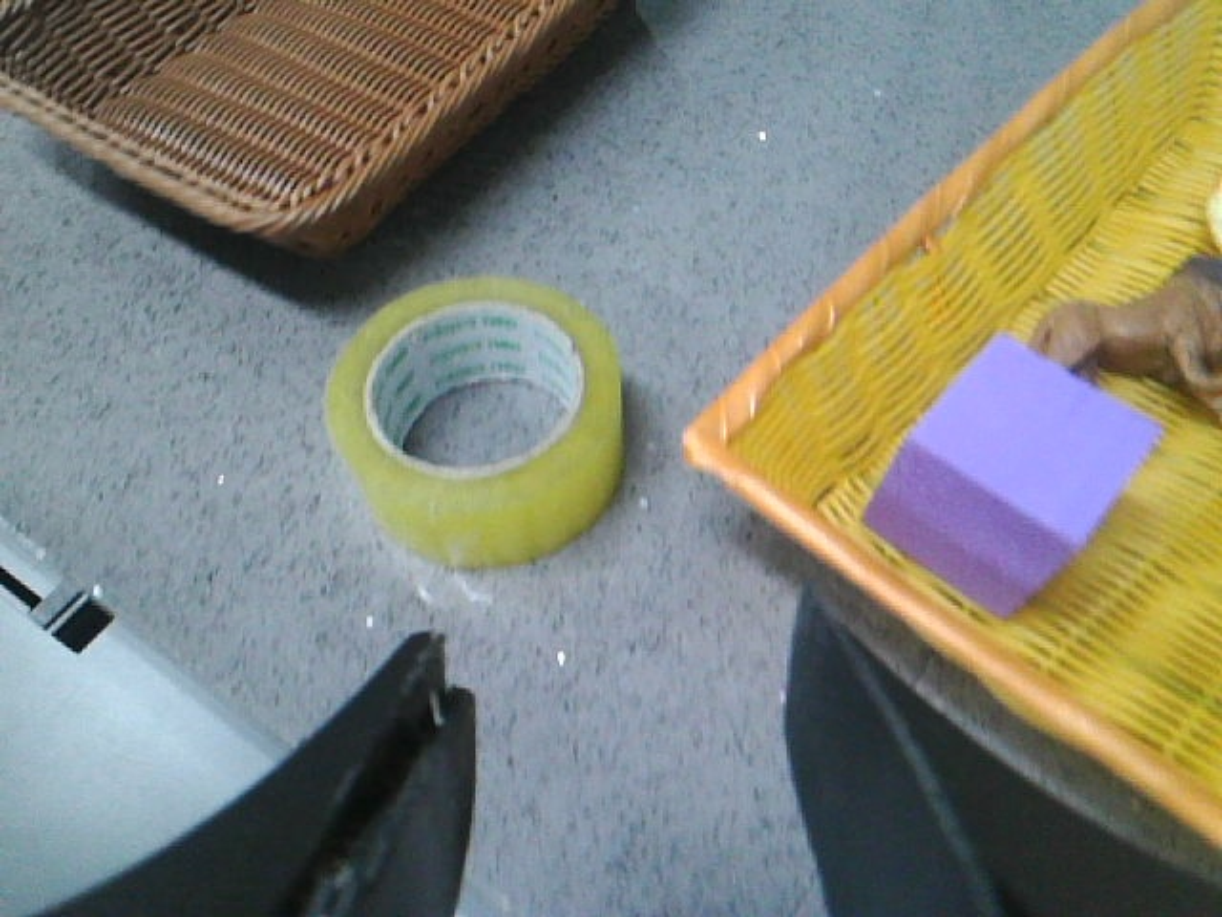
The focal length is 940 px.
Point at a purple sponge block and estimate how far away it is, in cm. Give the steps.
Location: (1012, 469)
Edges: (937, 575), (1077, 375)
Span in pixels = sqrt((1077 - 937)^2 + (575 - 375)^2) = 244 px
Real span: about 8.1 cm
Distance = focal length * real span / span in pixels = 940 * 8.1 / 244 = 31.2 cm
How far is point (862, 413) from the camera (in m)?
0.358
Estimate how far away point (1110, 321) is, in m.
0.374
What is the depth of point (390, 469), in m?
0.333
